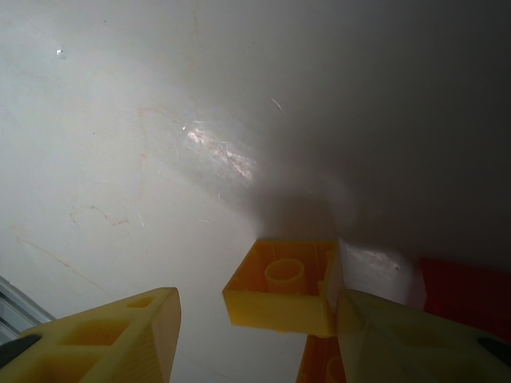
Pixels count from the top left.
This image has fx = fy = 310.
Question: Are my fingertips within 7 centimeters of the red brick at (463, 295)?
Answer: yes

